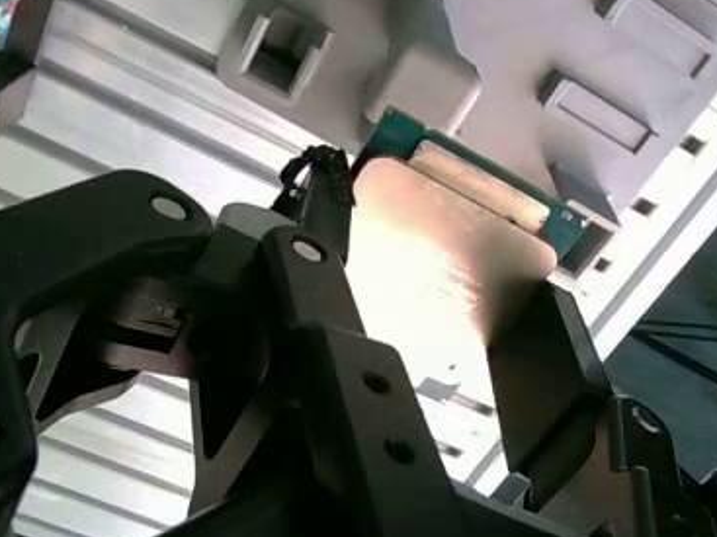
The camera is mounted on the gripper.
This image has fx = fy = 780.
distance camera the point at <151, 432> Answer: 50.1 centimetres
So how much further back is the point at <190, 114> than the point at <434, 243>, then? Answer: 24.8 centimetres
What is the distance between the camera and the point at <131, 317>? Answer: 10.7 centimetres
